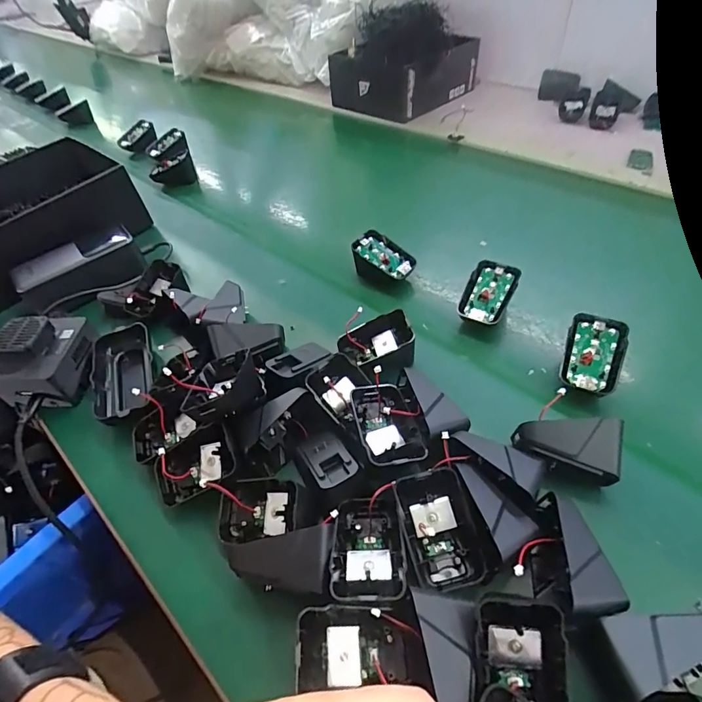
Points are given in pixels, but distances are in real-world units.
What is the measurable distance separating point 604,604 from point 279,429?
24.0 centimetres

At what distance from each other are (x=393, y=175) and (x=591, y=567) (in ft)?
2.986

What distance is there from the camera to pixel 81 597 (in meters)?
0.425

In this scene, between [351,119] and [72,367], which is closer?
[72,367]

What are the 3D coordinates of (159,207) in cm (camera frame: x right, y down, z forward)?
(-29.0, -21.7, 65.6)

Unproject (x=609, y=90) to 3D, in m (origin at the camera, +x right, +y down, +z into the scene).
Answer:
(0.447, -0.449, 0.749)

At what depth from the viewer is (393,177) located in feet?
3.268

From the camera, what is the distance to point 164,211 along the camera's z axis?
2.124 feet

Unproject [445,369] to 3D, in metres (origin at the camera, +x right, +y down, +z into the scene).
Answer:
(0.087, 0.017, 0.396)

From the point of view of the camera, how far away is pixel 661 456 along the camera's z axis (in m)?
0.325

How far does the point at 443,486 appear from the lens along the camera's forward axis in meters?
0.287

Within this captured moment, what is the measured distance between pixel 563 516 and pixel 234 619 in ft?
0.723

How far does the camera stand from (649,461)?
0.320 metres

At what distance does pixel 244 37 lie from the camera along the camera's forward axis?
3.448ft

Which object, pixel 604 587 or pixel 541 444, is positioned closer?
pixel 604 587

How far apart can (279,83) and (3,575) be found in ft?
3.721

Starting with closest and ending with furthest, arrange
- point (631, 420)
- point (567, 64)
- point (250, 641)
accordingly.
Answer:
point (250, 641), point (631, 420), point (567, 64)

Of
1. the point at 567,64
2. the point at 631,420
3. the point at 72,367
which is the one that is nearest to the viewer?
the point at 631,420

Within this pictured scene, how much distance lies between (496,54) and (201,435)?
1.160 m

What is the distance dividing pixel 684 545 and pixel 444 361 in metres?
0.214

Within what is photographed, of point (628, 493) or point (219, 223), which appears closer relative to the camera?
point (628, 493)

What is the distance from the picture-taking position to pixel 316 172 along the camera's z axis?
113.4 cm

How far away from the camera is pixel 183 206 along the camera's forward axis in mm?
666
